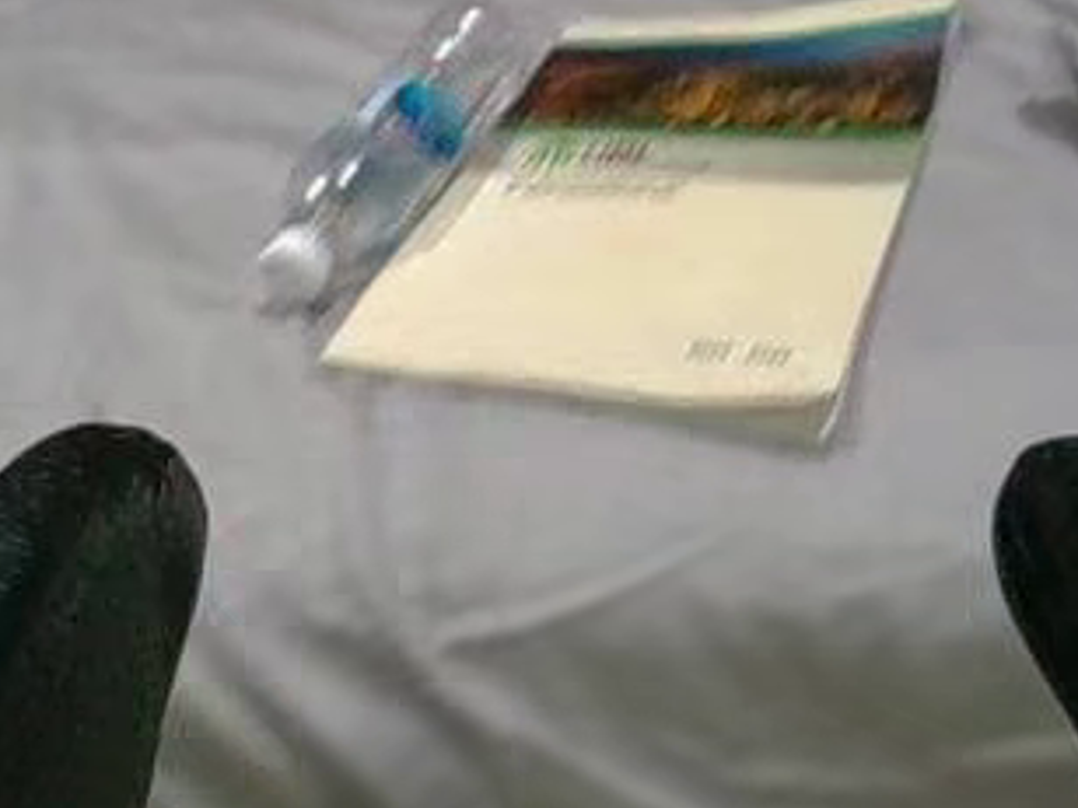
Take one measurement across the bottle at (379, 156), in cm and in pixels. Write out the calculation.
Real size ≈ 4.8 cm
Endpoints: (344, 122), (427, 201)
Size in the image = √((427 - 344)² + (201 - 122)²) = 115 px
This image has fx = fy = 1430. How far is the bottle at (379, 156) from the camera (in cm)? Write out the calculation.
Distance = focal length · real size / size in the image = 1430 · 4.8 / 115 = 59.7 cm
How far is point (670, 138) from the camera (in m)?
0.616
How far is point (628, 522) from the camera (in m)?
0.466
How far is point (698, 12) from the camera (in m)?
0.703
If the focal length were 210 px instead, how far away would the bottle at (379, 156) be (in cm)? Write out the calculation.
Distance = focal length · real size / size in the image = 210 · 4.8 / 115 = 8.8 cm
